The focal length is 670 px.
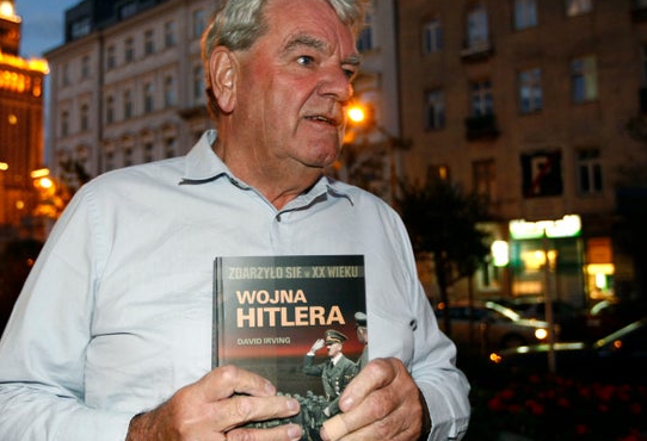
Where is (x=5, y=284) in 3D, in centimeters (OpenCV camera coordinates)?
(-330, 66, 679)

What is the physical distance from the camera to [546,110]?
2445 centimetres

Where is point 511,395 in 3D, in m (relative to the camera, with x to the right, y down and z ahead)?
(1.54, 1.44, 5.63)

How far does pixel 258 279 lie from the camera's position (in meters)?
1.34

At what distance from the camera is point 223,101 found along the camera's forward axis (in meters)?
2.04

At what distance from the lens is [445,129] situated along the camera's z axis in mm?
26360

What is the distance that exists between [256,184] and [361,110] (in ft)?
43.5

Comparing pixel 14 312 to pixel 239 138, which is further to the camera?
pixel 239 138

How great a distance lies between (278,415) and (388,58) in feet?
89.6

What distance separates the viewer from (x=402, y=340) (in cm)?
189

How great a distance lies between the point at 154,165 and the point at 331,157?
537 mm

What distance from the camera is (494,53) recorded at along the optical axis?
83.5 ft

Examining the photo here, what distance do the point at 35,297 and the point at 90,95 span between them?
43.4 meters

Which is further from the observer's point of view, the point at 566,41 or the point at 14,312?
the point at 566,41

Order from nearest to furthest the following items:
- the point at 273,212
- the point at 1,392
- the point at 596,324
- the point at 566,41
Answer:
the point at 1,392 → the point at 273,212 → the point at 596,324 → the point at 566,41

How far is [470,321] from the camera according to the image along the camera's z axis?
1524 centimetres

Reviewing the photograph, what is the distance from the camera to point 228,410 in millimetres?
1260

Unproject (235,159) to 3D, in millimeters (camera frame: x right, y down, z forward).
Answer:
(-261, -183, 1978)

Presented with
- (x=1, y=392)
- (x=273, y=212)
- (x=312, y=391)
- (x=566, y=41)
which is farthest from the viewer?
(x=566, y=41)

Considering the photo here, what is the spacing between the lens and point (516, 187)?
24.7m

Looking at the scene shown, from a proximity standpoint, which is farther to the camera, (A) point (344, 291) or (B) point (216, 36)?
(B) point (216, 36)

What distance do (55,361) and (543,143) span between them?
24.4 meters

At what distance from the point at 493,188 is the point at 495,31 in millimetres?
5925
